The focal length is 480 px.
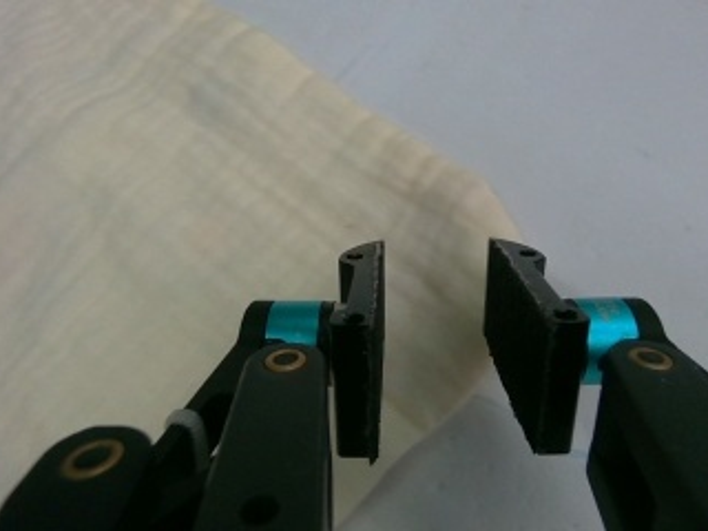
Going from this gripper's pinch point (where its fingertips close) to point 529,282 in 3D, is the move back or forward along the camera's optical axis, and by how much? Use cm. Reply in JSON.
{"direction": "back", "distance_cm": 3.3}

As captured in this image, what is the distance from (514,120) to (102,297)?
4.99 inches

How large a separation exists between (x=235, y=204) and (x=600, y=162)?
0.339ft

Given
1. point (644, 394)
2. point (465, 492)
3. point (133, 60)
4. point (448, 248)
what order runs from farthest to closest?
point (133, 60) > point (448, 248) > point (465, 492) > point (644, 394)

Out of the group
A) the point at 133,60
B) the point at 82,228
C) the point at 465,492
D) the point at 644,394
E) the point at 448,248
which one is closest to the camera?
the point at 644,394

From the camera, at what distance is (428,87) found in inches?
5.73

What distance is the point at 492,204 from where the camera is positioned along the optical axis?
0.129 metres

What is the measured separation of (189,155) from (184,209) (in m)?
0.018

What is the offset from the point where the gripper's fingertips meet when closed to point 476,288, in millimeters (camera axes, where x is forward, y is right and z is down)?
(10, 15, 0)

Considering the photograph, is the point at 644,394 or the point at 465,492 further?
the point at 465,492

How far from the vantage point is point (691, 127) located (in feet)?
0.417

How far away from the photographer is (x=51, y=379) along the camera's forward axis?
0.432ft

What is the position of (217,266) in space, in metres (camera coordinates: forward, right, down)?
(0.135, -0.037, 0.000)

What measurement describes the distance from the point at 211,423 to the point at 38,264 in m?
0.106

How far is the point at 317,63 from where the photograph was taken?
0.511 ft

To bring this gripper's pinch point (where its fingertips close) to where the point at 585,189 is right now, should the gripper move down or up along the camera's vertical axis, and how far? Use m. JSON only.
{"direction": "up", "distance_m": 0.027}

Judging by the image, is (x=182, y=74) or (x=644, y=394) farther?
(x=182, y=74)

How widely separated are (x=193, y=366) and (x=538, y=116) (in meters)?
0.118

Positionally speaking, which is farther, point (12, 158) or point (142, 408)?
point (12, 158)

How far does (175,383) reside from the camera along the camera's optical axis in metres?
0.126

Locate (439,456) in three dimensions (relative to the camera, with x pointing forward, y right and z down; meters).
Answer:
(0.109, 0.020, 0.044)

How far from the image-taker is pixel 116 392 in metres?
0.127

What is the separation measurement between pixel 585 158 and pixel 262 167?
9.3 cm

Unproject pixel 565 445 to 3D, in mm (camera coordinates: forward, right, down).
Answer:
(74, 34, 29)

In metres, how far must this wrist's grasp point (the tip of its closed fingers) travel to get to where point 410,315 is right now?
0.012

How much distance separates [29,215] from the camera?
15.2 centimetres

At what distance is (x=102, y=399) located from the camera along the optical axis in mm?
127
